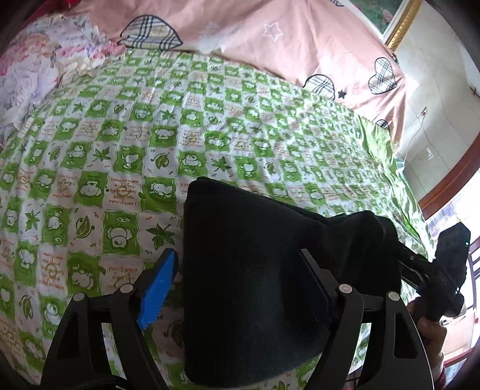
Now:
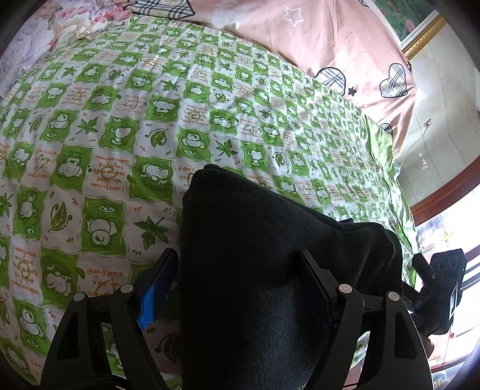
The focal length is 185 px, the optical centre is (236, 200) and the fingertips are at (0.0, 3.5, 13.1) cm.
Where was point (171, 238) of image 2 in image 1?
[177, 240]
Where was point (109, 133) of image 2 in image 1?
[120, 159]
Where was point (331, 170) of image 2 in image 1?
[325, 173]
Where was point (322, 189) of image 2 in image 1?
[316, 191]
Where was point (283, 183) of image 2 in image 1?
[275, 189]
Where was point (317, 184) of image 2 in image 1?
[310, 187]
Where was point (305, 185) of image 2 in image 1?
[298, 189]
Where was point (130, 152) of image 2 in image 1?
[139, 174]
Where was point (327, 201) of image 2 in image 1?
[321, 201]
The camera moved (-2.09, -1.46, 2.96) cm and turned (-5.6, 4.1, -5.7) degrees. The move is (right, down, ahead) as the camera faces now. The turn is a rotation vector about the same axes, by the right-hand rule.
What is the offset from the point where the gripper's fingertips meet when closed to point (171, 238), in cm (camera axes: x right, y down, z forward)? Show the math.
In image 1: (177, 240)
Lens distortion: small
Corrected for the turn = (177, 240) rotated by (5.6, -4.1, 5.7) degrees = (160, 215)
Parallax in y = 215 - 238 = -23 px
Pixels from centre = 215 - 200 = 15 px
Depth = (focal length * move down - pixels from centre * move ahead) / parallax = (185 * (-1.46) - 15 * 2.96) / (-23) = (-270.1 - 44.4) / (-23) = -314.5 / (-23) = 13.7 cm
Right of the camera ≈ -5.1 cm
Down from the camera ≈ 3.0 cm
Offset = (right, down, depth) - fingertips = (-5.1, 3.0, 13.7) - (0.0, 3.5, 13.1) = (-5.1, -0.5, 0.6) cm
If I closed now, would that point be between the fingertips? no
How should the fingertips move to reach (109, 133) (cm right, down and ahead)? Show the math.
In image 1: (120, 159)
Lens distortion: too large to triangulate
Depth by eye ≈ 14.4 cm
Right of the camera ≈ -12.8 cm
Down from the camera ≈ -6.7 cm
Offset = (right, down, depth) - fingertips = (-12.8, -6.7, 14.4) - (0.0, 3.5, 13.1) = (-12.8, -10.2, 1.3) cm
If I closed now, would that point be between the fingertips? no
